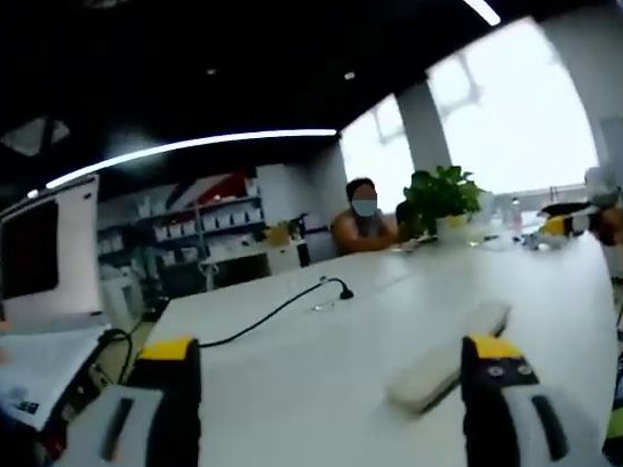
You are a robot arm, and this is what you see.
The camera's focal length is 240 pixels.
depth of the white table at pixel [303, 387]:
0.27 m
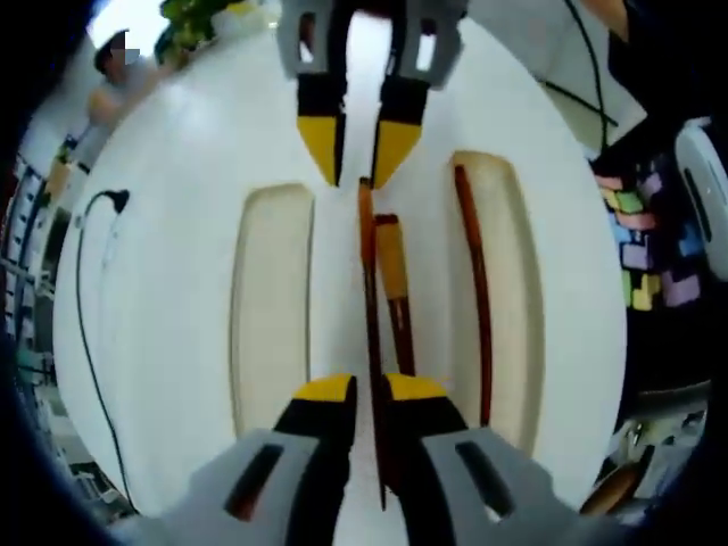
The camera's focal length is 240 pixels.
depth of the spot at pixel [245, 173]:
0.17 m
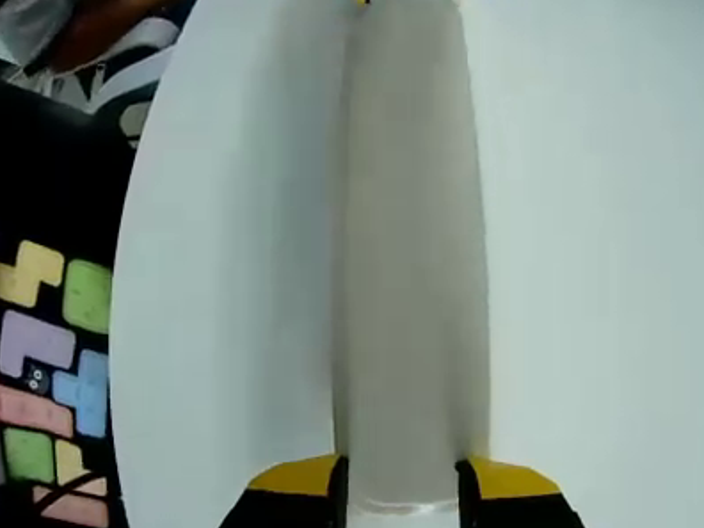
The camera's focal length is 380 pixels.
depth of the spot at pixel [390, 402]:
0.12 m
